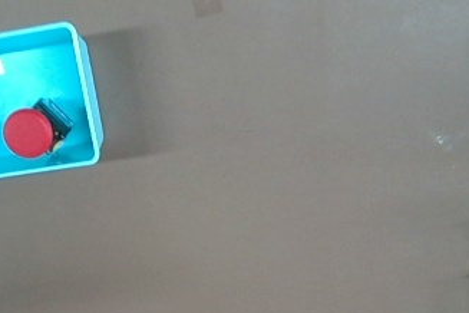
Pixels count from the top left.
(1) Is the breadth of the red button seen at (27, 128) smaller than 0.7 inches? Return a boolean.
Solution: false
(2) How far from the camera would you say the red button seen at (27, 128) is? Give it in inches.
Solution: 16.8
